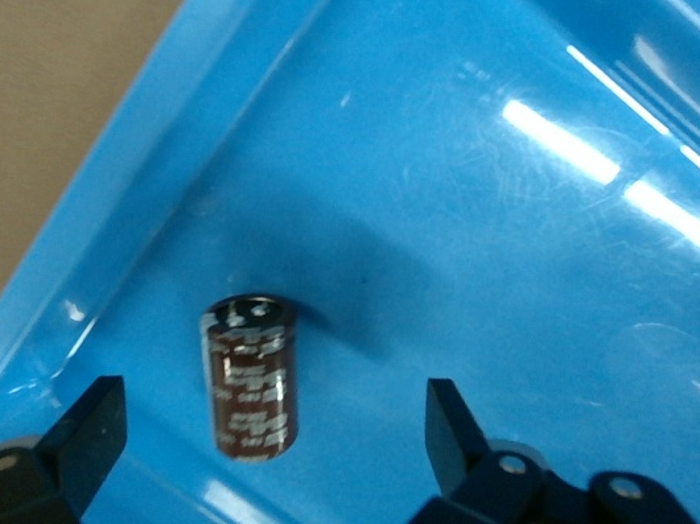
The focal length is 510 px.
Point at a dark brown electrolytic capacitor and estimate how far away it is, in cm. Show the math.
Location: (254, 383)
Opposite edges: (248, 294), (250, 461)
Apparent size = √((250 - 248)² + (461 - 294)²) = 167 px
True size ≈ 5.1 cm
Distance = focal length × true size / apparent size = 510 × 5.1 / 167 = 15.6 cm
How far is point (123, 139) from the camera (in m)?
0.13
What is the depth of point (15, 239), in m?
0.18
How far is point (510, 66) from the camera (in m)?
0.15
